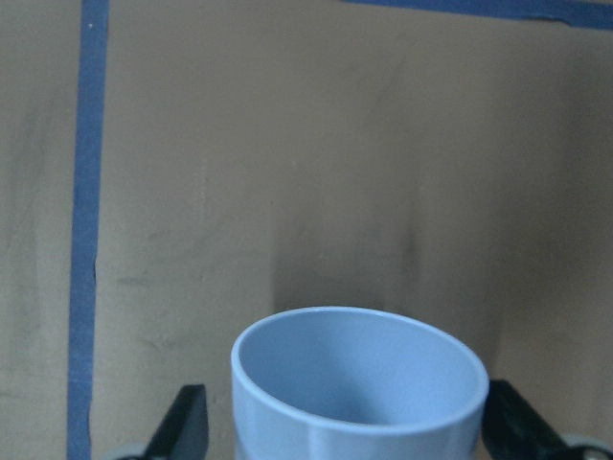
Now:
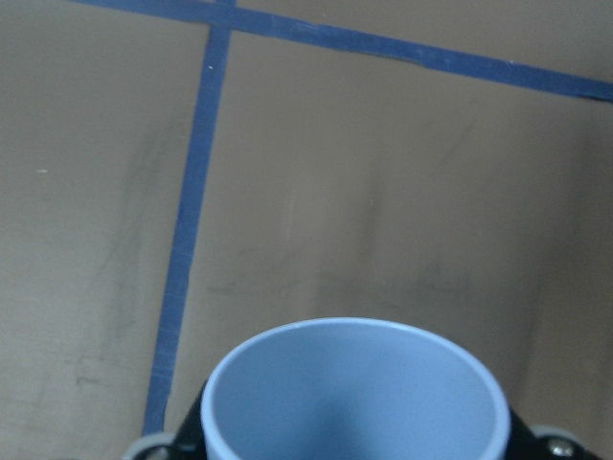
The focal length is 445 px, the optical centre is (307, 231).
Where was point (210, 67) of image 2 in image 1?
[90, 25]
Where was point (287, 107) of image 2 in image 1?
[185, 64]
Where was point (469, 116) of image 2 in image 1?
[398, 54]
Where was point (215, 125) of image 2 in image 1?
[104, 92]
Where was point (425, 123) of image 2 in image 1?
[347, 67]
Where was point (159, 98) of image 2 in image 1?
[36, 67]
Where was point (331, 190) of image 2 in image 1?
[247, 155]
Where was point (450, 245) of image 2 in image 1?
[389, 206]
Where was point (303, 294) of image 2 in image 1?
[227, 277]
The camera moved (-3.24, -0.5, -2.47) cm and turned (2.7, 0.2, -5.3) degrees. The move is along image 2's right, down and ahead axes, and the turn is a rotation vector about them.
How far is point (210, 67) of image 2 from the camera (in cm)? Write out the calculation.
Same point in image 1: (90, 25)
Lens distortion: small
Without the rotation = (90, 25) rotated by (-2.7, -0.2, 5.3) degrees = (111, 31)
Disparity in x = 111 − 210 = -99 px
Pixels from centre = 111 − 307 = -196 px
Depth = (focal length × move right − pixels from centre × move ahead) / disparity = (445 × (-3.24) − (-196) × (-2.47)) / (-99) = (-1441.8 − 484.12) / (-99) = -1925.92 / (-99) = 19.5 cm
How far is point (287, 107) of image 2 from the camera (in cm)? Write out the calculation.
Same point in image 1: (185, 64)
Lens distortion: small
Without the rotation = (185, 64) rotated by (-2.7, -0.2, 5.3) degrees = (200, 77)
Disparity in x = 200 − 287 = -87 px
Pixels from centre = 200 − 307 = -107 px
Depth = (focal length × move right − pixels from centre × move ahead) / disparity = (445 × (-3.24) − (-107) × (-2.47)) / (-87) = (-1441.8 − 264.29) / (-87) = -1706.09 / (-87) = 19.6 cm
